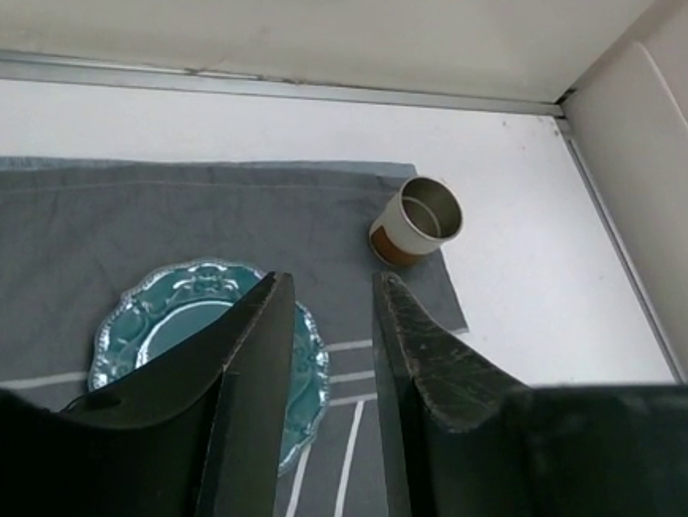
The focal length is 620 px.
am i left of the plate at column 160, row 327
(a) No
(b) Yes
a
